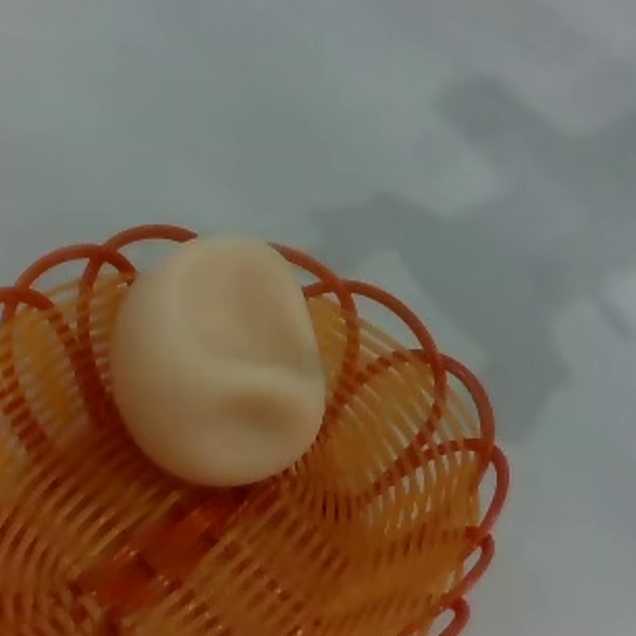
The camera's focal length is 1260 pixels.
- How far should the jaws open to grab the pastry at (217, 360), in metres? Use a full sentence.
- The real width of the pastry at (217, 360) is roughly 0.053 metres.
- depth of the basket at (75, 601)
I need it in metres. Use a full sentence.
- The camera sees the basket at (75, 601) at a depth of 0.285 metres.
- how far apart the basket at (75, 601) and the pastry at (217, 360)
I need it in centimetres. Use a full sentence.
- The distance of the basket at (75, 601) from the pastry at (217, 360) is about 6.5 centimetres.
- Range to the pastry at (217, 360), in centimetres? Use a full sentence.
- The z-distance from the camera to the pastry at (217, 360) is 30.0 centimetres.
